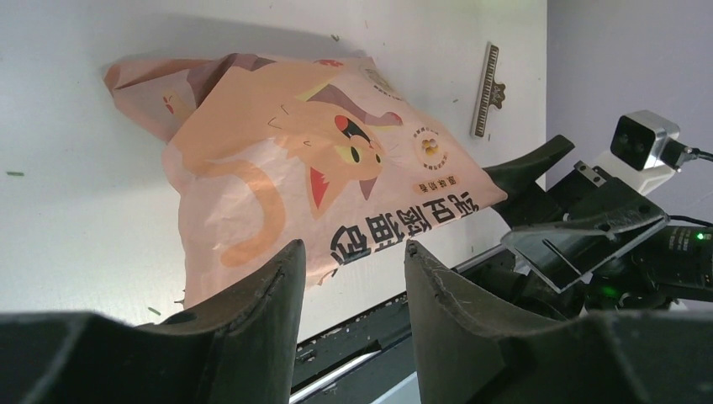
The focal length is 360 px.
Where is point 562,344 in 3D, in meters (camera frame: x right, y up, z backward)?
(0.023, -0.016, -0.040)

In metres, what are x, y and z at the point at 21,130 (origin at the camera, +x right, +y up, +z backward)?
(-0.218, 0.047, -0.232)

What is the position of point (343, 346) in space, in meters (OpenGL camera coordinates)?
(-0.017, -0.168, -0.424)

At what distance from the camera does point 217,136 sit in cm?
22.3

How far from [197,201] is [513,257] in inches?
23.44

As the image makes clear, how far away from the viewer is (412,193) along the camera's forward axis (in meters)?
0.272

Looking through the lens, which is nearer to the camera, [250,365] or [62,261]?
[250,365]

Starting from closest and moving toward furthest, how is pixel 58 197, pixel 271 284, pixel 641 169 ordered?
1. pixel 271 284
2. pixel 58 197
3. pixel 641 169

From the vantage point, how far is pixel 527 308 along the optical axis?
50.4cm

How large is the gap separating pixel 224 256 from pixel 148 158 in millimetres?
137

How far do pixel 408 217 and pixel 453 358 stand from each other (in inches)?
7.32

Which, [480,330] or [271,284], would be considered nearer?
[480,330]

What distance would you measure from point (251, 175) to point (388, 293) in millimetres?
304

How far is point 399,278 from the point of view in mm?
479

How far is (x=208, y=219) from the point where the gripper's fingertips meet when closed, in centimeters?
9.6

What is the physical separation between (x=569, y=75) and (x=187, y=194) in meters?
0.765

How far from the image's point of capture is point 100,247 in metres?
0.265

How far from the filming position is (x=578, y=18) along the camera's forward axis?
68.3cm

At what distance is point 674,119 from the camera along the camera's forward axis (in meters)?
0.607

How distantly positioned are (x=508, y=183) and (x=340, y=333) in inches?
9.76

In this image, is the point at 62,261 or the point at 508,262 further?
the point at 508,262

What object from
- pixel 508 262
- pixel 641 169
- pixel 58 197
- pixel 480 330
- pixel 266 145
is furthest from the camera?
pixel 508 262

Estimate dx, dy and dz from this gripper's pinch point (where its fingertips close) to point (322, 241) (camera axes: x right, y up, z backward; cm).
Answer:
(-2.0, -0.5, -6.4)

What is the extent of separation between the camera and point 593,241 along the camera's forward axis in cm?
29.6

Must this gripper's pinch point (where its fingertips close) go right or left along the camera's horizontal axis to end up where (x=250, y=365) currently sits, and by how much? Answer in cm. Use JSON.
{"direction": "left", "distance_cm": 2.0}

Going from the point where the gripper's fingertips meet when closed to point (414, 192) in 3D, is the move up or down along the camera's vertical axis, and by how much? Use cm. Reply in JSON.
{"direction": "up", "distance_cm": 2.6}

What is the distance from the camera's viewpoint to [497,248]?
2.055ft
